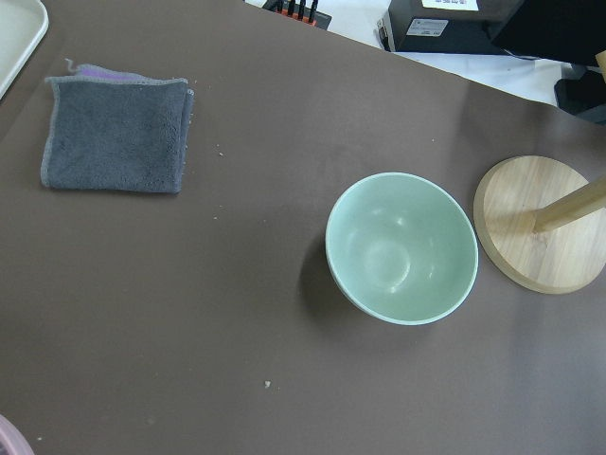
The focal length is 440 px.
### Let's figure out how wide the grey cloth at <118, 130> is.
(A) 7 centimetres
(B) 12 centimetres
B

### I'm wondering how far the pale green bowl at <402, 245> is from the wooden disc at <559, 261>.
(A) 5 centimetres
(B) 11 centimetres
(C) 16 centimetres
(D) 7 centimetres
C

